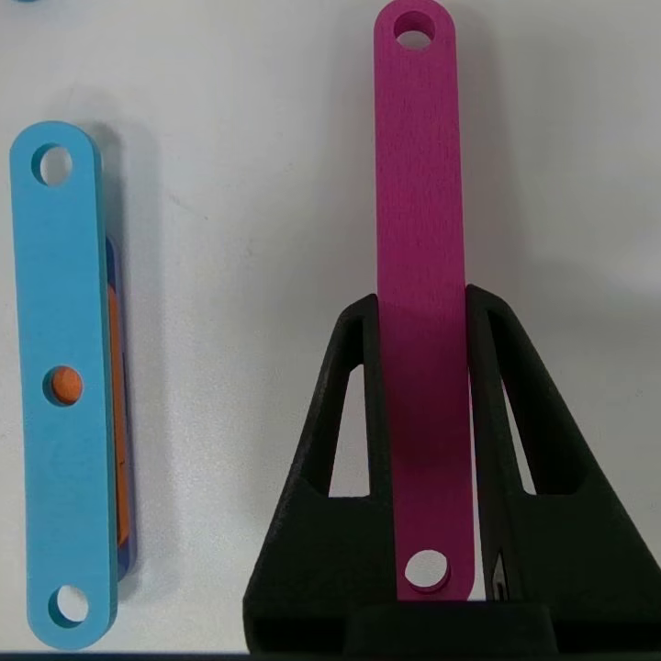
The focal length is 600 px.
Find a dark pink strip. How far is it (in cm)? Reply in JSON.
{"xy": [423, 230], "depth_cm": 12.6}
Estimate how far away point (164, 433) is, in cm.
14.6
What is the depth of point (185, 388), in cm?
14.5
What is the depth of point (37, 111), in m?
0.15
